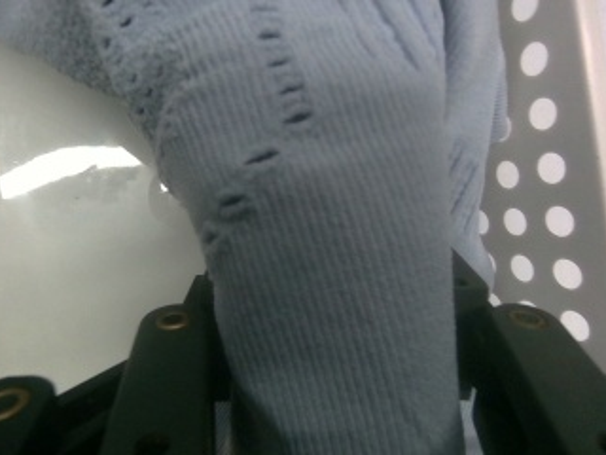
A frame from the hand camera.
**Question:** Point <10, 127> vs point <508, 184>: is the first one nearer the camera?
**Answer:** no

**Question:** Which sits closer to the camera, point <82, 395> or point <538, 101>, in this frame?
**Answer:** point <82, 395>

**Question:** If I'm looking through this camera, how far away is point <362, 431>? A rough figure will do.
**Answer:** 7 cm

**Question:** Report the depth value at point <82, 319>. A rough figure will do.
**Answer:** 15 cm

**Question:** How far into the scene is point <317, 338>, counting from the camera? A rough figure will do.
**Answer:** 7 cm

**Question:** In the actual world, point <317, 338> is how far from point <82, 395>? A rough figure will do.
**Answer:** 4 cm

